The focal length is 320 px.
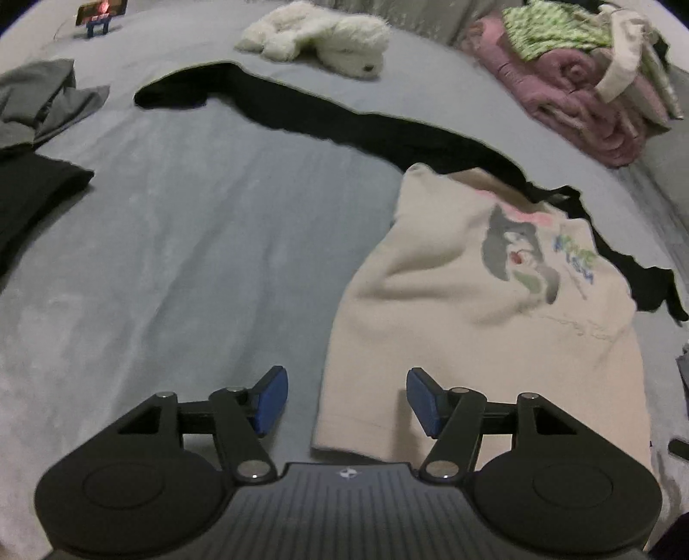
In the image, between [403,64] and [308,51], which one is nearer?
[308,51]

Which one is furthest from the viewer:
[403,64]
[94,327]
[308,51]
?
[403,64]

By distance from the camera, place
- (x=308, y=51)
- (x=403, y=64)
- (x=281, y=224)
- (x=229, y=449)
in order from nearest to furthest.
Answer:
(x=229, y=449)
(x=281, y=224)
(x=308, y=51)
(x=403, y=64)

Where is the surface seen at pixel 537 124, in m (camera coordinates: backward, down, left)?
(-0.697, -0.494, -0.539)

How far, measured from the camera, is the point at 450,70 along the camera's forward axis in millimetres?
724

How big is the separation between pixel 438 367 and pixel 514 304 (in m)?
0.105

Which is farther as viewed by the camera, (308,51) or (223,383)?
(308,51)

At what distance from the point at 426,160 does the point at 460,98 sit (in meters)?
0.395

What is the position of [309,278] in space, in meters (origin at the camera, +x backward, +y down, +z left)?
(-0.204, -0.013, 0.024)

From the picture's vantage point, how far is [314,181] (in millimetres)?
258

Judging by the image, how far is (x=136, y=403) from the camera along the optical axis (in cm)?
13.3

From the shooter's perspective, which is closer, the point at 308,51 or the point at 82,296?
the point at 82,296

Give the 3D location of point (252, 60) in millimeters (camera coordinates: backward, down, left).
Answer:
(-392, -378, 152)

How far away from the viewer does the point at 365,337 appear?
192 millimetres

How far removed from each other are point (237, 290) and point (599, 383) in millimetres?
325

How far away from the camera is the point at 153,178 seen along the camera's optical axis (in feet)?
0.692

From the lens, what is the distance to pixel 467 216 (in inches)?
11.41

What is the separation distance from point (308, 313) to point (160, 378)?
0.094m

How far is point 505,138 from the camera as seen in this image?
496 mm

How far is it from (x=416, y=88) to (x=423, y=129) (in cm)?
26.2

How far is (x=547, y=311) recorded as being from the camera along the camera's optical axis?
0.255m

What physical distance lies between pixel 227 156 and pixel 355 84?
0.302m

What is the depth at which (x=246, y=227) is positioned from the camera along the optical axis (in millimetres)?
211
